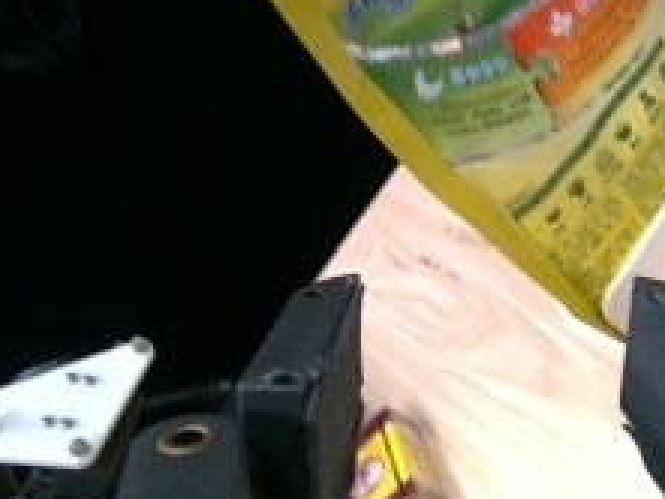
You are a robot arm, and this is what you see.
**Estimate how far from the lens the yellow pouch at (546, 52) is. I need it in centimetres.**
17.9 centimetres

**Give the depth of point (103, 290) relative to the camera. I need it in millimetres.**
1025 millimetres

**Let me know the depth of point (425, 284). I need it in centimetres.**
39.5 centimetres

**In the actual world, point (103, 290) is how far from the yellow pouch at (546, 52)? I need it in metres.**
0.940 metres

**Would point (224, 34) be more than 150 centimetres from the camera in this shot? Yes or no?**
no

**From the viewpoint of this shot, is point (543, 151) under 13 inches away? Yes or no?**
yes

